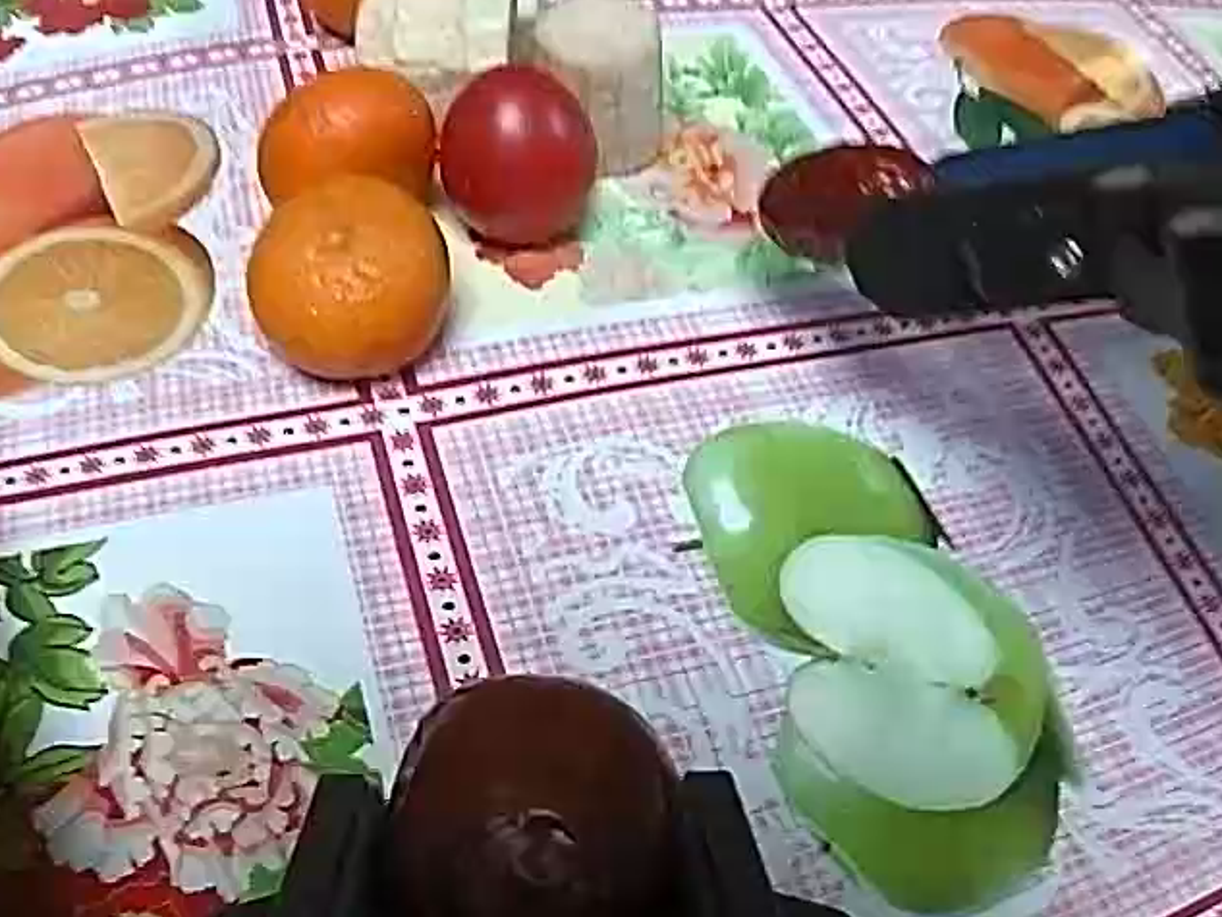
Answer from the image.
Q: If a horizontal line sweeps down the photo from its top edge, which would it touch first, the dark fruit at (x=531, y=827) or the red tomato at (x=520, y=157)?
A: the red tomato
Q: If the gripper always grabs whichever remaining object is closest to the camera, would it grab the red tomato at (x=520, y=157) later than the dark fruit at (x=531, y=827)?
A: yes
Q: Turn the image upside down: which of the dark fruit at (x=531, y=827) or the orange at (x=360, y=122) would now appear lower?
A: the orange
